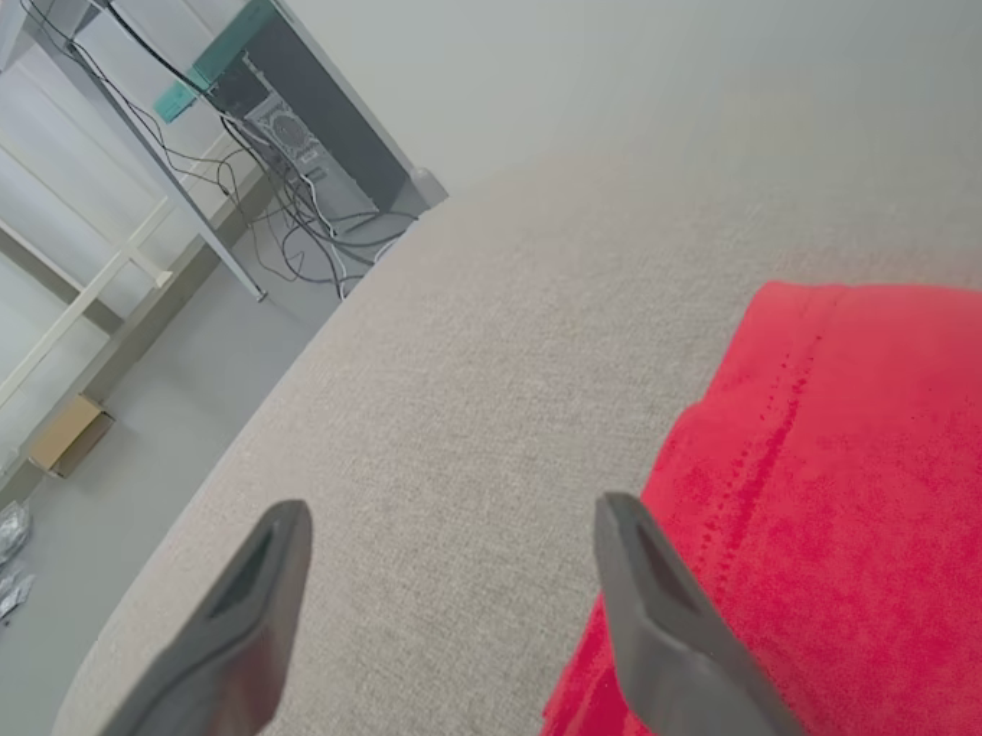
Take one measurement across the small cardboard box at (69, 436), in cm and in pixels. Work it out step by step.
Physical size ≈ 20.1 cm
Edge pixels: (43, 469), (97, 404)
Size in pixels = √((97 - 43)² + (469 - 404)²) = 85 px
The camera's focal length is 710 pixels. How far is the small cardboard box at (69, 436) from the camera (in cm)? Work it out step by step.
Distance = focal length · physical size / size in pixels = 710 · 20.1 / 85 = 167.9 cm
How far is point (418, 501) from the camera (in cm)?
27.3
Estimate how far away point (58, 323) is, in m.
1.848
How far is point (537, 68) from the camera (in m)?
0.693
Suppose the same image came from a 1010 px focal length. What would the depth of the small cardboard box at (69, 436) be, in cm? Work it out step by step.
Distance = focal length · physical size / size in pixels = 1010 · 20.1 / 85 = 238.8 cm
